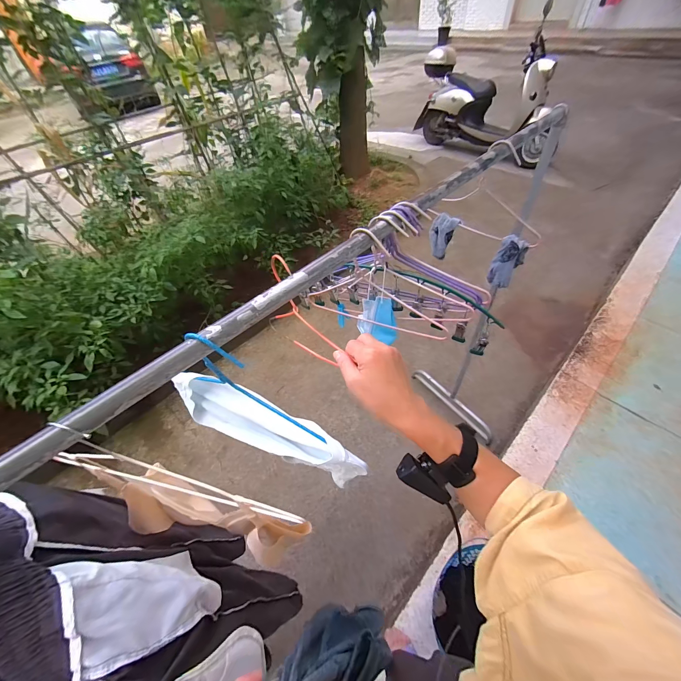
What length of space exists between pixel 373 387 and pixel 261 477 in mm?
1414

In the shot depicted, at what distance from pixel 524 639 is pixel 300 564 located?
1.281 metres

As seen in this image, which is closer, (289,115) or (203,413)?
(203,413)

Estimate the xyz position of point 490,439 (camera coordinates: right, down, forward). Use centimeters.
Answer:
(78.6, 51.6, 158.6)

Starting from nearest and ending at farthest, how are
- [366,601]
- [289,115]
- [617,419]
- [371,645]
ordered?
1. [371,645]
2. [366,601]
3. [617,419]
4. [289,115]

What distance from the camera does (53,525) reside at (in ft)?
1.178

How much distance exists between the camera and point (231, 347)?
2.093 metres

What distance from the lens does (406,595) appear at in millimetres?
1229

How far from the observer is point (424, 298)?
52.6cm

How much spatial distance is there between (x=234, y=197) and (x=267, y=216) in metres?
0.310

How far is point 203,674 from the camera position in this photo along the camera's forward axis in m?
0.292

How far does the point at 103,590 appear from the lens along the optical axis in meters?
0.312

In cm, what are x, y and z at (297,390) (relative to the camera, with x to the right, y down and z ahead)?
(-26.3, 30.7, 187.1)

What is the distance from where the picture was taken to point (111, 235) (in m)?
1.817

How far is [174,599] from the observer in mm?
352

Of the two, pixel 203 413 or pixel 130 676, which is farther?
pixel 203 413

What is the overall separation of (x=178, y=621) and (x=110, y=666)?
0.070 m

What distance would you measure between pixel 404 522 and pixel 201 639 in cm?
117.7

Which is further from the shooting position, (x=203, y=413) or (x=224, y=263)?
(x=224, y=263)

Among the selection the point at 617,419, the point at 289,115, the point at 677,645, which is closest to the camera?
the point at 677,645

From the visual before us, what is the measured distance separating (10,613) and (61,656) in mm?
59

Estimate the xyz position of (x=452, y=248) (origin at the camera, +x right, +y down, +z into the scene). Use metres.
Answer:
(0.971, -0.804, 2.637)

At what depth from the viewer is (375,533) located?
135.7 centimetres
